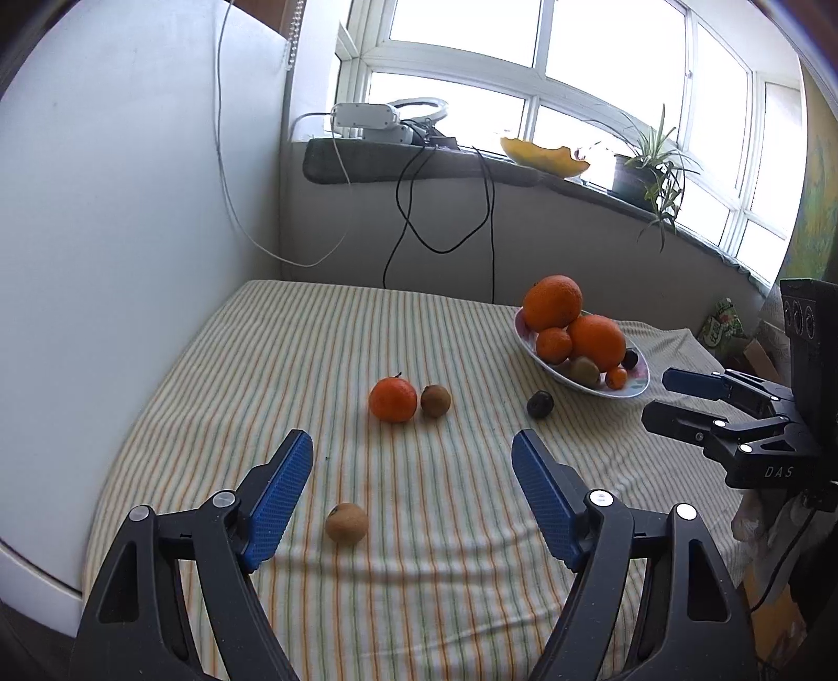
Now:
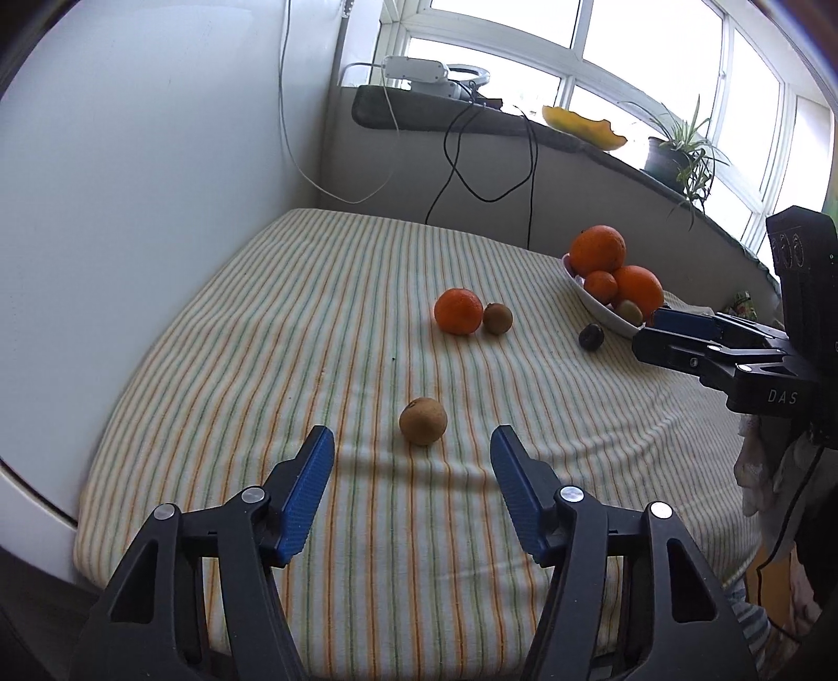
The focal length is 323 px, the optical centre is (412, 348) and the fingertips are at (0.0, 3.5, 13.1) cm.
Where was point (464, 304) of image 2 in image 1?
[394, 396]
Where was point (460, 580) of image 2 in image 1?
[379, 659]
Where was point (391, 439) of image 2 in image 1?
[320, 538]
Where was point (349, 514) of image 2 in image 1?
[286, 602]
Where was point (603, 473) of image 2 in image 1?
[533, 558]
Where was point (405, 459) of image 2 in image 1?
[331, 558]
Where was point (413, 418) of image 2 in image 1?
[333, 526]
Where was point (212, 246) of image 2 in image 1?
[168, 339]
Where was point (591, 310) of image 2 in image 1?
[545, 371]
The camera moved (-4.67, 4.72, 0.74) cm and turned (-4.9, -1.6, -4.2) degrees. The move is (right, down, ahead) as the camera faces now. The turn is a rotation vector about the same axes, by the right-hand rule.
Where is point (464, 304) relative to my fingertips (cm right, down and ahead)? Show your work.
Match in image 1: (394, 396)
Lens distortion: small
Without the rotation = (394, 396) rotated by (4.9, 1.6, 4.2) degrees = (401, 367)
Disparity in x = 401 - 464 = -63 px
Pixels from centre = 401 - 412 = -11 px
Depth = (focal length * move right - pixels from centre * move ahead) / disparity = (323 * (-4.67) - (-11) * 0.74) / (-63) = (-1508.41 - (-8.14)) / (-63) = -1500.27 / (-63) = 23.8 cm
Right of the camera = (x - centre x) * depth / focal length = (464 - 412) * 23.8 / 323 = 3.8 cm
Down from the camera = (y - centre y) * depth / focal length = (304 - 348) * 23.8 / 323 = -3.2 cm
From the fingertips = (right, down, depth) - fingertips = (3.8, -3.2, 23.8) - (0.0, 3.5, 13.1) = (3.8, -6.7, 10.7) cm
Would closing now pinch that exact spot? no
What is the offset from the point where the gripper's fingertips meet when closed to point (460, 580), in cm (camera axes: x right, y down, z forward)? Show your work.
Match in image 1: (379, 659)
Lens distortion: too large to triangulate
Depth by eye: about 11.5 cm
Right of the camera: about 2.1 cm
Down from the camera: about 10.3 cm
From the fingertips = (right, down, depth) - fingertips = (2.1, 10.3, 11.5) - (0.0, 3.5, 13.1) = (2.1, 6.8, -1.6) cm
Would closing now pinch that exact spot? no
